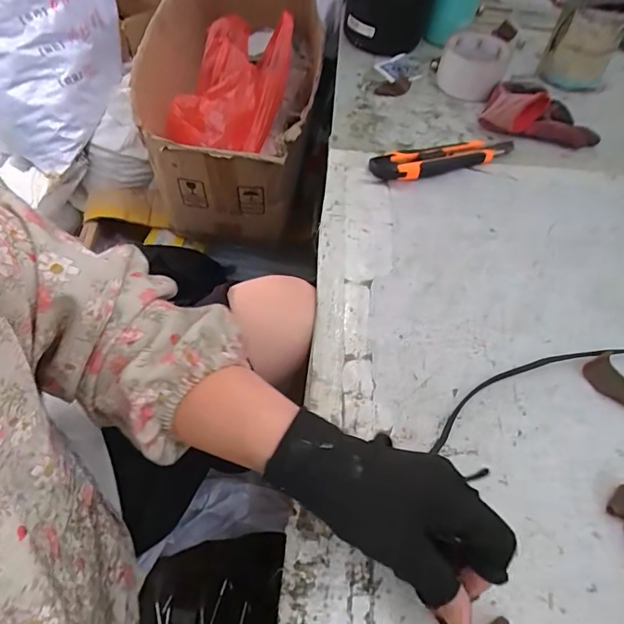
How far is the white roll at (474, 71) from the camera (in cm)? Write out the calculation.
Opposite edges: (484, 33), (460, 99)
Real size parallel to the image plane ≈ 9.0 cm
Size in the image = √((484 - 460)² + (99 - 33)²) = 70 px
Focal length ≈ 470 px
Depth = focal length · real size / size in the image = 470 · 9.0 / 70 = 60.4 cm
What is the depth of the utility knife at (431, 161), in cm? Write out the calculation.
Opposite edges: (368, 170), (512, 149)
Real size parallel to the image plane ≈ 16.1 cm
Size in the image = √((512 - 368)² + (170 - 149)²) = 146 px
Depth = focal length · real size / size in the image = 470 · 16.1 / 146 = 51.8 cm
